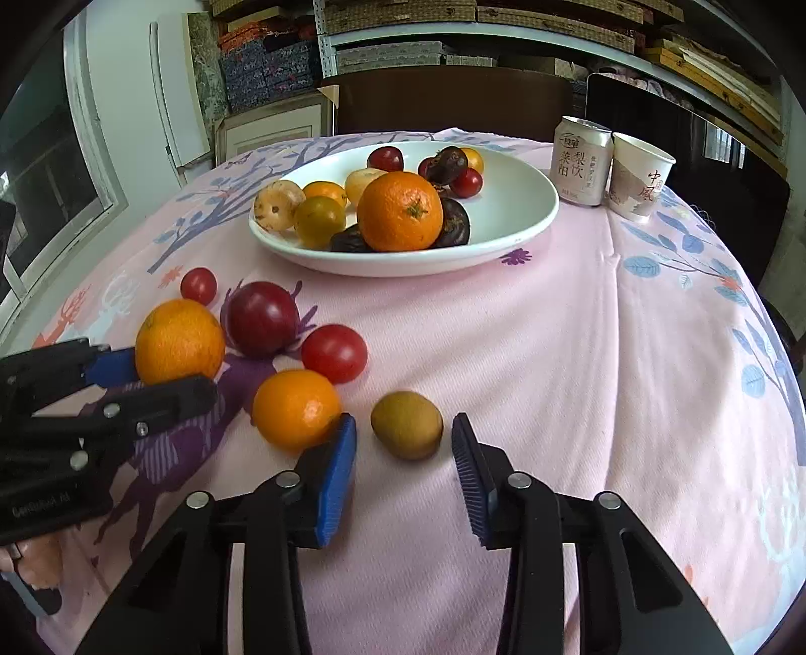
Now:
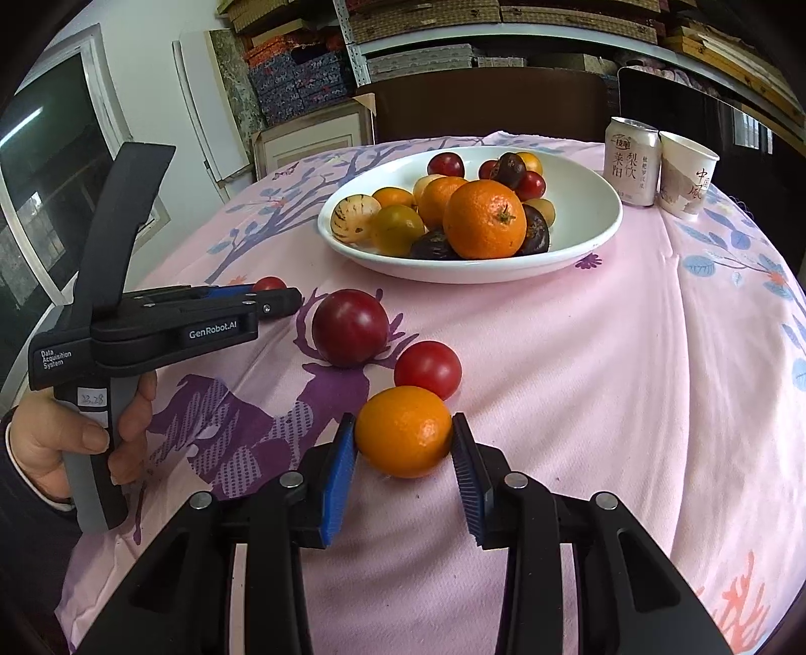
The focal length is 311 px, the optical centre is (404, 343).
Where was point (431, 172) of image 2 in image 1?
[369, 165]
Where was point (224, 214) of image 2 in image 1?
[174, 203]
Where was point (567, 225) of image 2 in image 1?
[500, 221]
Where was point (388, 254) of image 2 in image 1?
[307, 246]
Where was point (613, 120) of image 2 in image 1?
[565, 119]
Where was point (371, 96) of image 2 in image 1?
[335, 88]
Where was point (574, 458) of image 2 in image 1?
hidden
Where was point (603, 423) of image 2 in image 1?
[512, 424]
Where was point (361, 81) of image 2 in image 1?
[327, 73]
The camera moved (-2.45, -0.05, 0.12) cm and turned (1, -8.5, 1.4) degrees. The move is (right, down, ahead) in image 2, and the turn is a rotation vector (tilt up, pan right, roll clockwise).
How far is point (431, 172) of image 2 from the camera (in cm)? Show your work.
Same point in image 1: (369, 165)
Lens distortion: too large to triangulate
Estimated depth ≈ 28.1 cm
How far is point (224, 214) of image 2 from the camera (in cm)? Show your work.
Same point in image 1: (174, 203)
Lens distortion: too large to triangulate
Estimated depth ≈ 43.0 cm
